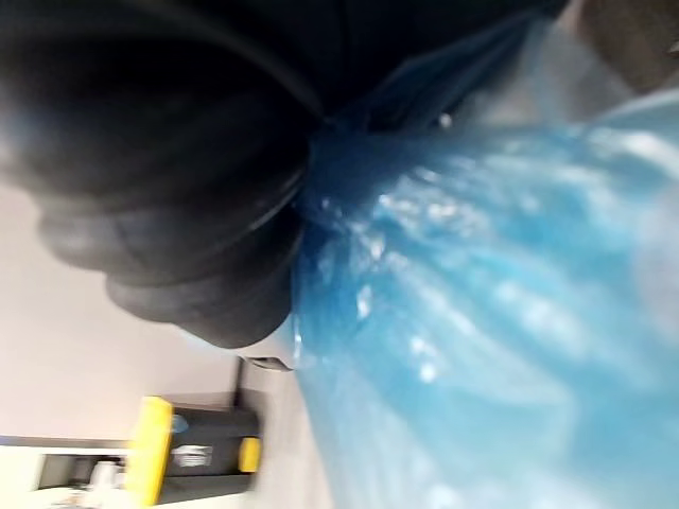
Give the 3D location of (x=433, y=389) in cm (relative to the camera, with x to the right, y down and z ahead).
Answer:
(4.3, 5.1, 13.4)

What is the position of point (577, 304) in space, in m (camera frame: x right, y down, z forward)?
(0.095, 0.014, 0.122)

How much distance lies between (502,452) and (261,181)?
13.3 cm

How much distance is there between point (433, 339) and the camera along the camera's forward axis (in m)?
0.135

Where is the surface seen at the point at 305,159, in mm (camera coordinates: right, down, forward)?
(-7, -29, 87)

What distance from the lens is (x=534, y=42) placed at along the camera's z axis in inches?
4.91

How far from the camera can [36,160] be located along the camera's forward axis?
0.086 metres

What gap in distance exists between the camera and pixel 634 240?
0.121 metres

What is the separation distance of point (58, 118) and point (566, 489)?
7.66 inches

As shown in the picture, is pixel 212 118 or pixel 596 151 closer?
pixel 212 118

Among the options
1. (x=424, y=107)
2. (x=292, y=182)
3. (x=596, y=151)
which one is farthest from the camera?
(x=596, y=151)

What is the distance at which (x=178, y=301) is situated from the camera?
0.091m

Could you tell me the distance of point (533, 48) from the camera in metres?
0.139

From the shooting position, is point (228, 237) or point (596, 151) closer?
point (228, 237)

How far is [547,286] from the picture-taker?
124 mm

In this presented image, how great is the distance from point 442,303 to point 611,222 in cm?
7.3

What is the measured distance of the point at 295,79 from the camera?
76 millimetres

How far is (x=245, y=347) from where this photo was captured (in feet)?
0.412

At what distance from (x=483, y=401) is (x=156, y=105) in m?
0.153

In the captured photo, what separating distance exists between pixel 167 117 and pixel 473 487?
0.556ft

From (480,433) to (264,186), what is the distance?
0.413 feet

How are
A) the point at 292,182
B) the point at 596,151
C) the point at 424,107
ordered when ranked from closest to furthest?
1. the point at 292,182
2. the point at 424,107
3. the point at 596,151

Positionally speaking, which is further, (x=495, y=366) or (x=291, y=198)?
(x=495, y=366)
